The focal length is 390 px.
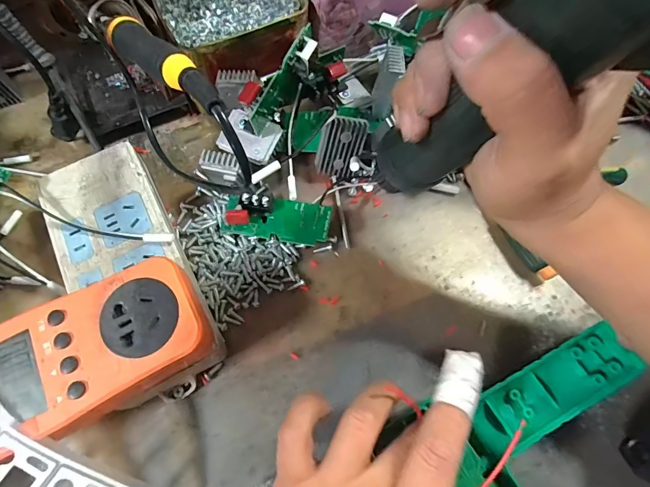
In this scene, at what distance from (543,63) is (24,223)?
0.34 metres

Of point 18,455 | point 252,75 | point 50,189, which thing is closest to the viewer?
point 18,455

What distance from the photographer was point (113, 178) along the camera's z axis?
0.877 feet

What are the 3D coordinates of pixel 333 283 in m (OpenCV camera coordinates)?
(0.005, 0.029, 0.285)

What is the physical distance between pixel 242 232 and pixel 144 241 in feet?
0.23

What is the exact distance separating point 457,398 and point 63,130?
33.5cm

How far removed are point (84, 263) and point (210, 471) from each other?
0.508 ft

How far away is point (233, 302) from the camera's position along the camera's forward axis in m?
0.27

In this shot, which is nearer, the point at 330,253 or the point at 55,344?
the point at 55,344

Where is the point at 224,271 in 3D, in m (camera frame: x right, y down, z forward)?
(-0.073, 0.020, 0.274)

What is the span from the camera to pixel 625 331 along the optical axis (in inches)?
8.64

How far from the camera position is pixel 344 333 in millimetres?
270

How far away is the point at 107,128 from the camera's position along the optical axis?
306mm

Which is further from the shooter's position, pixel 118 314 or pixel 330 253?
pixel 330 253

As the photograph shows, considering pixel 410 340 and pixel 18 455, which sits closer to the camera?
pixel 18 455

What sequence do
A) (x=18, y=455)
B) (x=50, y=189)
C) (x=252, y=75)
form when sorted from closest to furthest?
(x=18, y=455) → (x=50, y=189) → (x=252, y=75)

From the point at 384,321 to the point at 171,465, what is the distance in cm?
16.4

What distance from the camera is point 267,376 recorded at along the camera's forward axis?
254 millimetres

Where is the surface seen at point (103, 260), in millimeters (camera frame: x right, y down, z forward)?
(-147, 11, 244)

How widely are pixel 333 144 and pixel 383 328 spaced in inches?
5.47

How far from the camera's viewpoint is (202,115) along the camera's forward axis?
0.34 metres

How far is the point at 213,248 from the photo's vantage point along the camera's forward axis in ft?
0.92

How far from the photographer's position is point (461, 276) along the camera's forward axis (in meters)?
0.30
